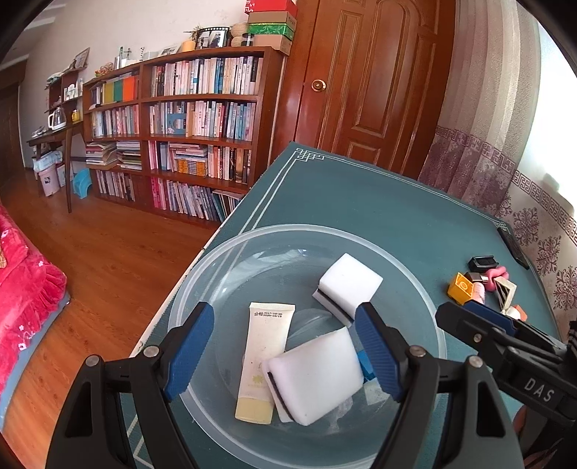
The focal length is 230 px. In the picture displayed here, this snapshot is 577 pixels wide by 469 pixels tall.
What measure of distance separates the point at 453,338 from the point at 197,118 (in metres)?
1.362

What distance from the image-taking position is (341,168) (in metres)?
0.502

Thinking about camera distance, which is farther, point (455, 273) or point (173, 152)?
point (173, 152)

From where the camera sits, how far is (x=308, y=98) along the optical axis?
1.041 meters

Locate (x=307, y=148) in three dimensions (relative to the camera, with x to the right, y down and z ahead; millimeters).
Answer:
(52, -234, 581)

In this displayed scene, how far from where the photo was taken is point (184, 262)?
1138 millimetres

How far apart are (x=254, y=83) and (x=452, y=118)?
0.918 metres

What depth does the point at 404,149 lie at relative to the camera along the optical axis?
42.04 inches

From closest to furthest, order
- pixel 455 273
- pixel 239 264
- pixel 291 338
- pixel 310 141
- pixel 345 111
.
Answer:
1. pixel 291 338
2. pixel 239 264
3. pixel 455 273
4. pixel 345 111
5. pixel 310 141

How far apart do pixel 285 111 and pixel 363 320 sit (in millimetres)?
1241

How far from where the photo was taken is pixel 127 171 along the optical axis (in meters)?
1.286

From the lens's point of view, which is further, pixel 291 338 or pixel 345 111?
pixel 345 111

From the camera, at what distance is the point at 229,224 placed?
286 mm

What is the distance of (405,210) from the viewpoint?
1.297ft

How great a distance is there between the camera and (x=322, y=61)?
902 millimetres

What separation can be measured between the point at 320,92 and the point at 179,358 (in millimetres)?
1246

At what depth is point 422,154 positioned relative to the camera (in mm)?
1044

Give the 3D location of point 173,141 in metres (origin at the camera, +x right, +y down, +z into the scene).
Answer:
(-0.683, -0.566, 1.145)

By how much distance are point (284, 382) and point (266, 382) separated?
2.1cm

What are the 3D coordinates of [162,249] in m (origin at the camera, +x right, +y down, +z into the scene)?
(-0.745, 0.082, 1.186)

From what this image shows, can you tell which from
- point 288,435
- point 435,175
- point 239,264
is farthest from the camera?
point 435,175

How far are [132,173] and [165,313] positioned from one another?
1.587 metres
